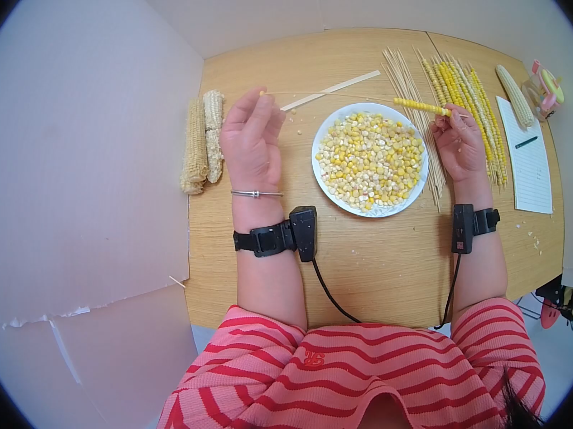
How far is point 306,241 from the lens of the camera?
279 mm

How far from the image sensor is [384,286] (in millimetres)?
315

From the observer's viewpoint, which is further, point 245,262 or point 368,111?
point 368,111

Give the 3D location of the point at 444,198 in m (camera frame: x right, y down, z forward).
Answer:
(0.263, -0.024, 0.297)

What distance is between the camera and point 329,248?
1.112 feet

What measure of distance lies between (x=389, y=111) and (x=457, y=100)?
16.5 cm

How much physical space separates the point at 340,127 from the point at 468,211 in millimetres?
232

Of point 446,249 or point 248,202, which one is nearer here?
point 248,202

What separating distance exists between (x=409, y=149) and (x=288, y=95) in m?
0.24

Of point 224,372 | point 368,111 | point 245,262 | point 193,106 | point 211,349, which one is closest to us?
point 224,372

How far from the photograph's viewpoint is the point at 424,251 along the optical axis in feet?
1.00

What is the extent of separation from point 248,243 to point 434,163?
321mm

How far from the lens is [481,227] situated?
0.23m

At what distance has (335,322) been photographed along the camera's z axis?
328 mm

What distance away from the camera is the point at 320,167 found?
0.32 meters

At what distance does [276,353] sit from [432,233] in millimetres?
294

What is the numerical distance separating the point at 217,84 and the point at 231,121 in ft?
0.85

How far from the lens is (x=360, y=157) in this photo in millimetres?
300

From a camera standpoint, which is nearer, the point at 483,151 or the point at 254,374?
the point at 254,374

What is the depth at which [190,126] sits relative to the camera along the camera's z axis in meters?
0.35

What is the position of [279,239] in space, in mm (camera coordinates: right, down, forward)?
(-9, 32, 273)

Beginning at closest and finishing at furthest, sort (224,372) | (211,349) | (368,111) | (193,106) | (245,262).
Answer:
(224,372)
(211,349)
(245,262)
(368,111)
(193,106)

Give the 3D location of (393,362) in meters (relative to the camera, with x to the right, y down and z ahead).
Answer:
(0.133, 0.186, 0.205)
